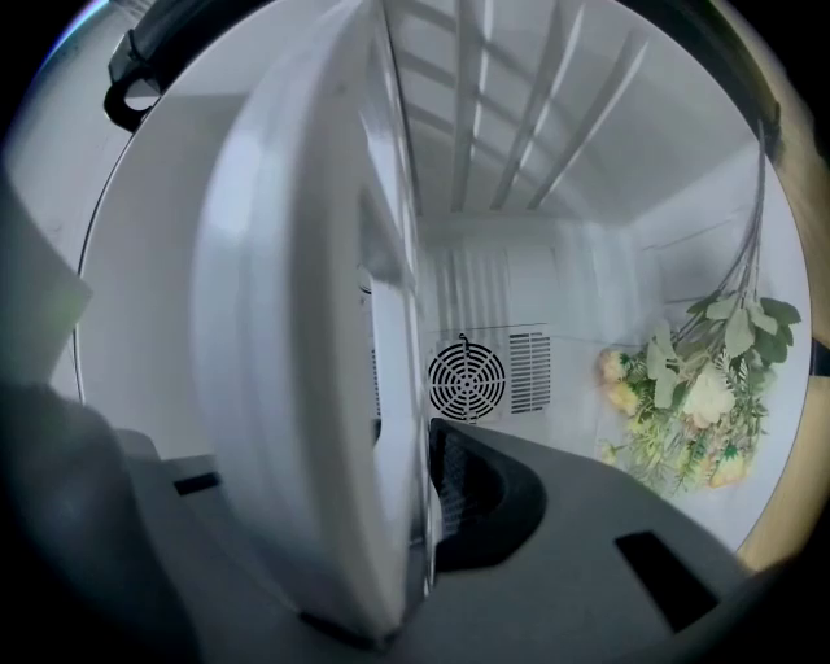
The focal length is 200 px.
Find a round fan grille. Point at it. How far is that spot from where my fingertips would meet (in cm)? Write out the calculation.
Where the fingertips would meet: at (403, 420), depth ≈ 10.7 cm
Round fan grille: at (468, 381), depth ≈ 19.4 cm
Forward = object depth - fingertip depth = 19.4 - 10.7 = 8.7 cm
Right of the fingertips ≈ 6.1 cm
Down from the fingertips ≈ 0.2 cm
Distance = √(forward² + right² + down²) = √(8.7² + 6.1² + 0.2²) = 10.6 cm
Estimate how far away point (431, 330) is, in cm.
19.9
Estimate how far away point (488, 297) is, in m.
0.198
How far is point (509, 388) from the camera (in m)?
0.193
